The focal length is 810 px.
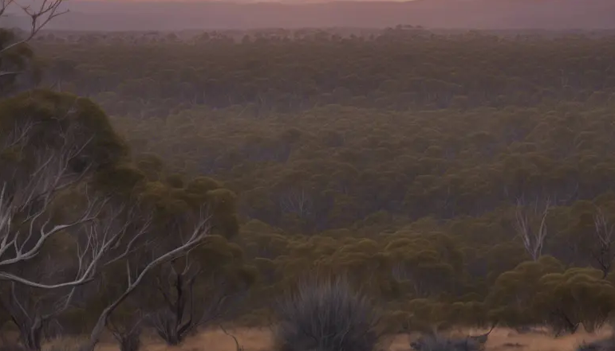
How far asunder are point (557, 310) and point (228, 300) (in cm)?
1247

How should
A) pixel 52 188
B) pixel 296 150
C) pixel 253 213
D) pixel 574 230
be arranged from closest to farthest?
pixel 52 188 < pixel 574 230 < pixel 253 213 < pixel 296 150

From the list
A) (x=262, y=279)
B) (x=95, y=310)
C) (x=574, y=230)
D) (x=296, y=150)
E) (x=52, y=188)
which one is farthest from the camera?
(x=296, y=150)

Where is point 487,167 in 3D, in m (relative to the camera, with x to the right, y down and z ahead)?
(14.79, -0.68, 65.79)

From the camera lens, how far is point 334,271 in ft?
104

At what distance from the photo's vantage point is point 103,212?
2277 cm

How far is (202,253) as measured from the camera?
26764 millimetres

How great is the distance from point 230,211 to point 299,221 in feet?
96.3

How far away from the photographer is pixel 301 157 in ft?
230

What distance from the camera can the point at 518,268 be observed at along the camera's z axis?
35023mm

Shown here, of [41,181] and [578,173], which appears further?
[578,173]

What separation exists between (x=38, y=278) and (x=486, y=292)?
21859 mm

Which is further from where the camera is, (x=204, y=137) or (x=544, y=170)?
(x=204, y=137)

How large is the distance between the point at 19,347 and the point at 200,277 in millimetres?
6111

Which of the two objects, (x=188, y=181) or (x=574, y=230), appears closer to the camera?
(x=188, y=181)

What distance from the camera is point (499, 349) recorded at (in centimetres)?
2164

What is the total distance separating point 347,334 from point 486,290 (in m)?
28.6

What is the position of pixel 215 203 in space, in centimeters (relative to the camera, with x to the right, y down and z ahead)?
(-294, 92, 2680)

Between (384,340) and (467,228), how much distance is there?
126 feet

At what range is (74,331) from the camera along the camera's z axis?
31.3m

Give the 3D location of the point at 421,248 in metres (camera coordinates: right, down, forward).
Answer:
(5.47, 3.52, 38.58)

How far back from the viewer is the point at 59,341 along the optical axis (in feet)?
58.2

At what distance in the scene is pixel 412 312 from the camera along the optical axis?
32962mm
